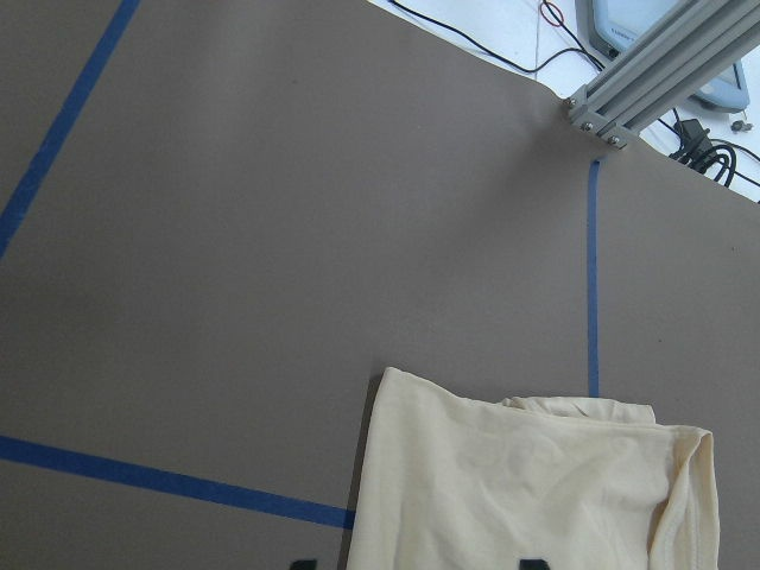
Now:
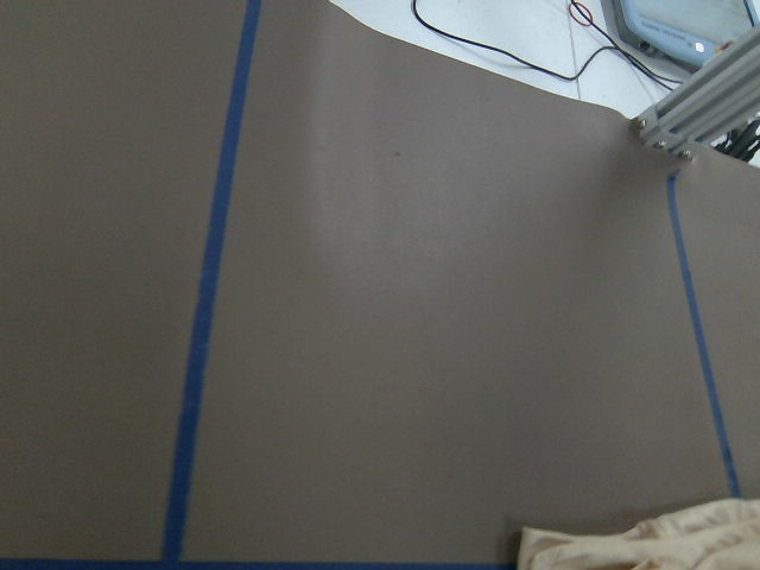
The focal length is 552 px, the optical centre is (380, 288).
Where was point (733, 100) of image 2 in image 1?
[656, 80]
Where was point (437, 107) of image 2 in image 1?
[350, 46]
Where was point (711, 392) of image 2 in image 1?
[596, 372]
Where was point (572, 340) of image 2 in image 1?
[447, 291]
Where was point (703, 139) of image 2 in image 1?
[632, 125]
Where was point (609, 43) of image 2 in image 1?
[577, 45]
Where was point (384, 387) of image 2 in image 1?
[218, 294]
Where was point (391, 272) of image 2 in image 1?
[256, 187]
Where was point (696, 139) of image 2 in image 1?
[624, 124]
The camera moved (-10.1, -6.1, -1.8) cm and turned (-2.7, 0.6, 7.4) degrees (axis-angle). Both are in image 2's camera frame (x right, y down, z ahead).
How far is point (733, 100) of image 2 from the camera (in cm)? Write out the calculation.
In image 1: (656, 80)
Lens distortion: small
With the camera's turn undone = (656, 80) rotated by (2.7, -0.6, -7.4) degrees = (623, 17)
Shift in x = 623 - 733 = -110 px
Pixels from centre = 623 - 380 = 243 px
Depth = (focal length × move right - pixels from centre × move ahead) / shift = (552 × (-10.1) - 243 × (-1.8)) / (-110) = (-5575.2 - (-437.4)) / (-110) = -5137.8 / (-110) = 46.7 cm
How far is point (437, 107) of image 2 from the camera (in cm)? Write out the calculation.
In image 1: (350, 46)
Lens distortion: small
With the camera's turn undone = (350, 46) rotated by (2.7, -0.6, -7.4) degrees = (310, 21)
Shift in x = 310 - 437 = -127 px
Pixels from centre = 310 - 380 = -70 px
Depth = (focal length × move right - pixels from centre × move ahead) / shift = (552 × (-10.1) - (-70) × (-1.8)) / (-127) = (-5575.2 - 126) / (-127) = -5701.2 / (-127) = 44.9 cm
